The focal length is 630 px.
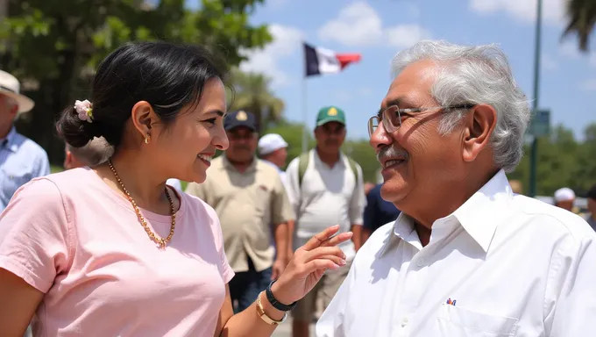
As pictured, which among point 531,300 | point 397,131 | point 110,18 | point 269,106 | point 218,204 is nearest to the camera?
point 531,300

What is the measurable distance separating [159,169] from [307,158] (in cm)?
417

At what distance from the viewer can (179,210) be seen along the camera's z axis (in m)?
2.38

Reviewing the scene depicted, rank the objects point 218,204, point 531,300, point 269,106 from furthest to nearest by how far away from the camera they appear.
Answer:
point 269,106
point 218,204
point 531,300

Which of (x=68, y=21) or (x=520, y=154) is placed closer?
(x=520, y=154)

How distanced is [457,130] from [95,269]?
124 cm

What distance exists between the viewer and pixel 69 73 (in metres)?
22.2

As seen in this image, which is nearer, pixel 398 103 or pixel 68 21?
pixel 398 103

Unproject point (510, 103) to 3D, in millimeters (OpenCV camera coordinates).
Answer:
(689, -209, 2033)

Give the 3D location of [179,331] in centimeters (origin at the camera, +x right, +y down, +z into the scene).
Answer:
(-40, 55, 212)

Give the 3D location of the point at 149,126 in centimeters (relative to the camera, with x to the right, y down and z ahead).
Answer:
(-53, -15, 222)

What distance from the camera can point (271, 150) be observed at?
830cm

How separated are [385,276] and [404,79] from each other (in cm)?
67

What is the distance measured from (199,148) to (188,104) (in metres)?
0.16

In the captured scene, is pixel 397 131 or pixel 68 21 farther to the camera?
pixel 68 21

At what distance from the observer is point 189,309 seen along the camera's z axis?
2162 millimetres

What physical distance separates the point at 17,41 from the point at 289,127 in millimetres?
43511

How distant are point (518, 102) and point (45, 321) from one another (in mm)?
1699

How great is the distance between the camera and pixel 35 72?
19.0 m

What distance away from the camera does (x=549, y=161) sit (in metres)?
51.8

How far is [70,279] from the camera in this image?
1.98 meters

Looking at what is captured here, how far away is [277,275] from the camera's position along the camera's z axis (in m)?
5.87

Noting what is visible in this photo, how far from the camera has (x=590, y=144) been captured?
5356cm
